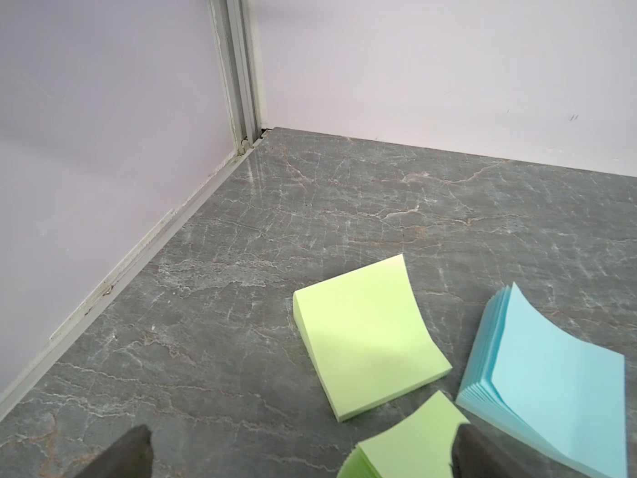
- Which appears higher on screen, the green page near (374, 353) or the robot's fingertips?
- the green page near (374, 353)
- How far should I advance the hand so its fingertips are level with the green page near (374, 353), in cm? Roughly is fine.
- about 9 centimetres
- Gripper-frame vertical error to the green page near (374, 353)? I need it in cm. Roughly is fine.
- 4 centimetres down
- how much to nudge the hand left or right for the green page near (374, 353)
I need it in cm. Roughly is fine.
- 5 centimetres right
